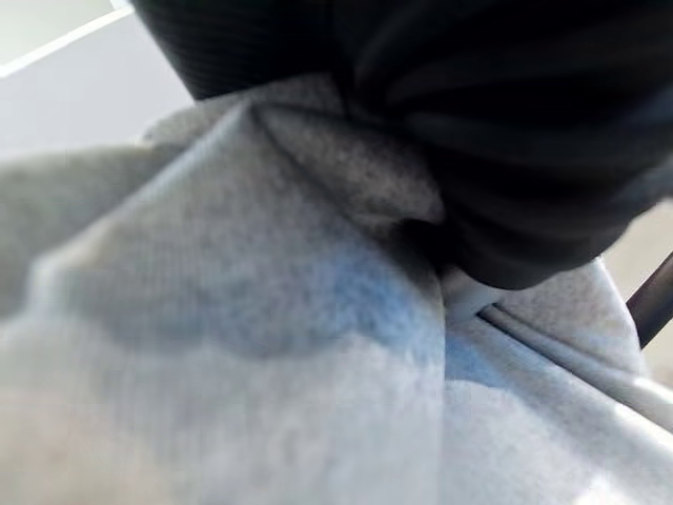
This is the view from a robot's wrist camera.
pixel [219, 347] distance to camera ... 0.068 metres
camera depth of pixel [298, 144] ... 0.068 metres
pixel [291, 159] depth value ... 0.070 metres
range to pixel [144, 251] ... 0.068 metres
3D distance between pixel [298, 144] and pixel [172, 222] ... 0.031 metres
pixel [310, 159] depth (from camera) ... 0.068 metres
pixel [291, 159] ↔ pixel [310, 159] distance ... 0.005 metres
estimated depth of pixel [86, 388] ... 0.062 metres
